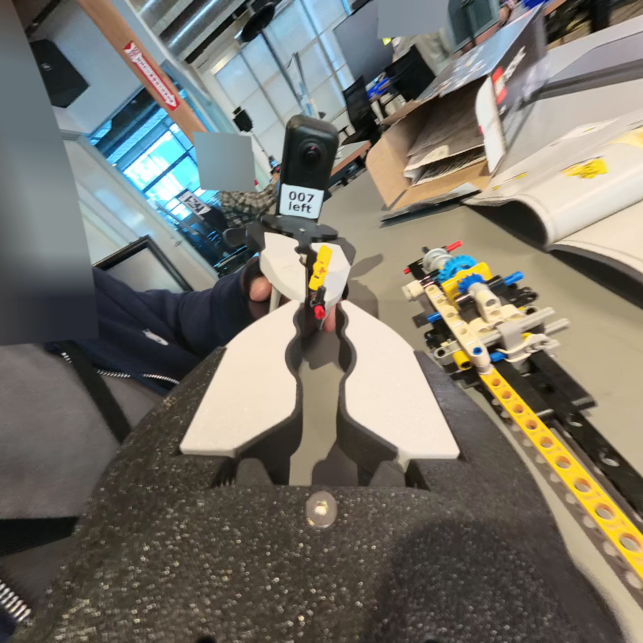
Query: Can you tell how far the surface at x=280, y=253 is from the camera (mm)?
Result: 186mm.
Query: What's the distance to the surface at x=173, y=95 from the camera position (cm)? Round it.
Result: 231cm.
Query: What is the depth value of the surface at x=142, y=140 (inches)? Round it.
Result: 154in.
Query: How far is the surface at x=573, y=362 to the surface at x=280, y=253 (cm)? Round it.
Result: 18cm.
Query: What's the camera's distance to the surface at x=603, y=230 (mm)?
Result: 167mm.
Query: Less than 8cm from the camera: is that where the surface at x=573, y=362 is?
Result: No.
